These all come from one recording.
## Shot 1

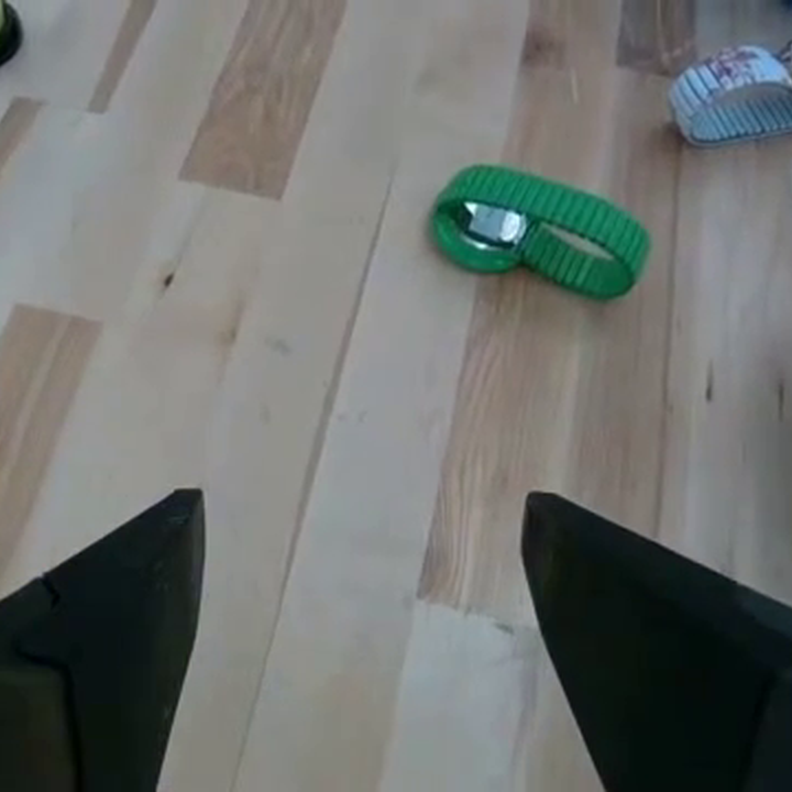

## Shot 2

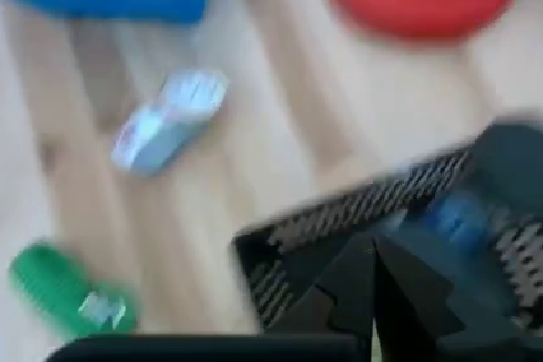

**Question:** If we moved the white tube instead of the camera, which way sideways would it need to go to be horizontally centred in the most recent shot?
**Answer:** Right

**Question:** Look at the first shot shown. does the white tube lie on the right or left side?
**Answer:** Right

